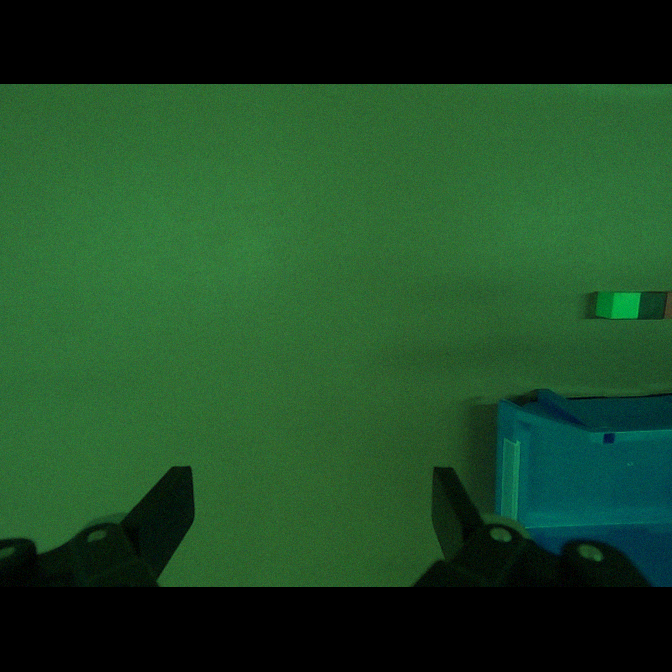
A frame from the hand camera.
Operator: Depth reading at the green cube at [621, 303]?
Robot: 53.0 centimeters
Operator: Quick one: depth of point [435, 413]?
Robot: 59.2 centimeters
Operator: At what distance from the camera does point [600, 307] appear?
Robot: 55.6 centimeters
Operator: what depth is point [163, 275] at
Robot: 56.7 centimeters
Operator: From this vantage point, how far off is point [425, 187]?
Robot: 54.0 centimeters
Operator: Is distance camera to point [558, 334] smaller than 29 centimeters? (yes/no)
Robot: no
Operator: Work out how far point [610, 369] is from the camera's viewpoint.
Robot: 57.5 centimeters
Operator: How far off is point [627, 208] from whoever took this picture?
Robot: 53.9 centimeters
